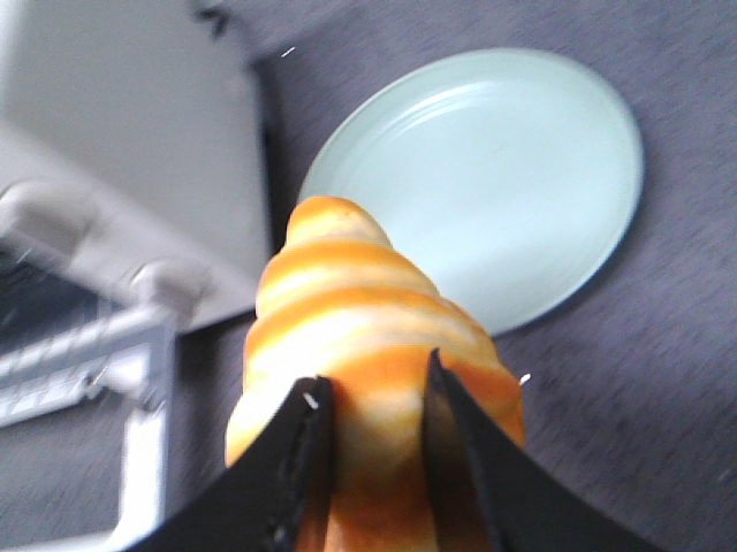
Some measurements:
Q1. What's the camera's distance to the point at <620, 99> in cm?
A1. 32.6 centimeters

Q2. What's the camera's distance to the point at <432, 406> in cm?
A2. 10.1 centimeters

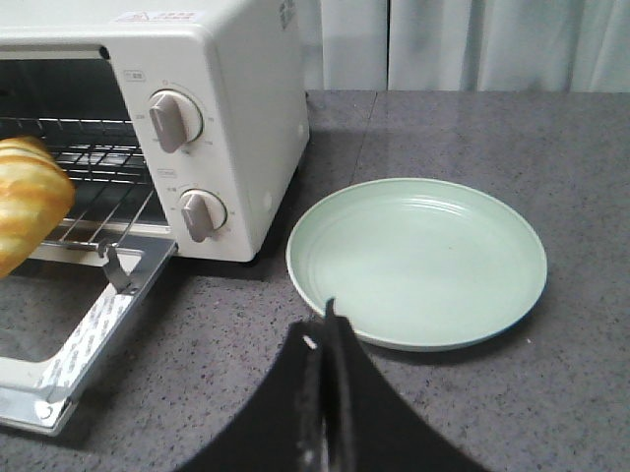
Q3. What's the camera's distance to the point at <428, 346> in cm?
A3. 30.4 centimeters

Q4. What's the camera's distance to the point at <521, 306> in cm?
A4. 33.0 centimeters

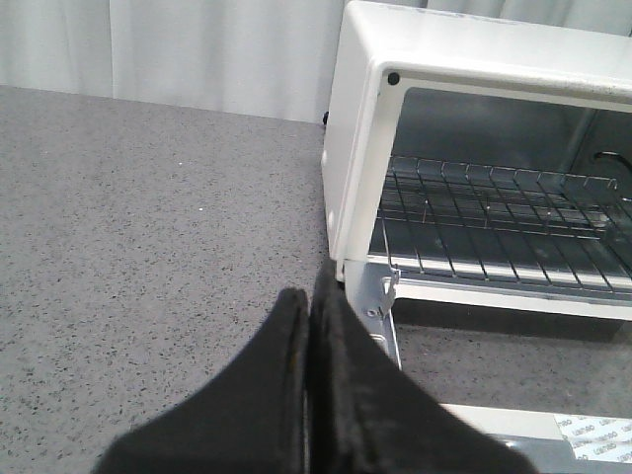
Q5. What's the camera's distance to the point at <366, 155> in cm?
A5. 33.0 centimeters

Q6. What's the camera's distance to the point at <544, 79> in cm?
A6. 29.8 centimeters

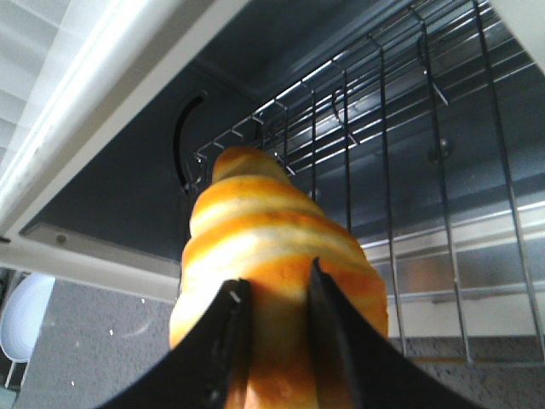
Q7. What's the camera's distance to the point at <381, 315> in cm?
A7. 12.5 centimeters

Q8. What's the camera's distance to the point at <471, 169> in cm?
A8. 20.8 centimeters

